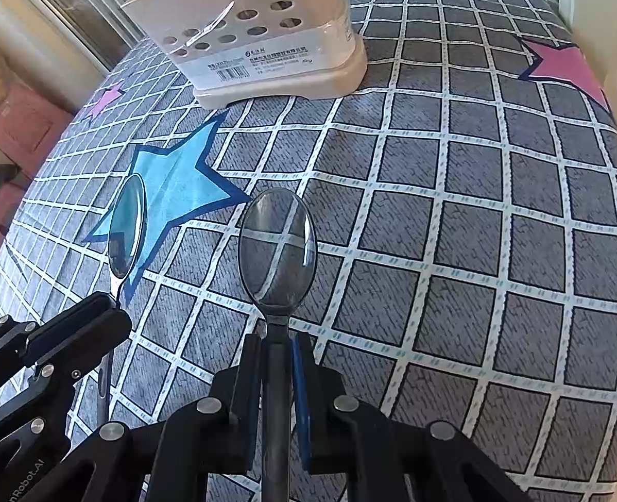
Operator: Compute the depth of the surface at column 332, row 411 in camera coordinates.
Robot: 77 millimeters.
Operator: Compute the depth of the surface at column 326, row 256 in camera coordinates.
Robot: 165 millimeters.
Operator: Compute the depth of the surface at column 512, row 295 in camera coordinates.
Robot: 127 millimeters.
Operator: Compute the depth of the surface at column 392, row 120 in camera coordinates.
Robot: 192 millimeters.
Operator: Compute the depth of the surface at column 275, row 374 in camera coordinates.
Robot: 105 millimeters.
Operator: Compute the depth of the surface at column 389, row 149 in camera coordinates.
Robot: 182 millimeters.
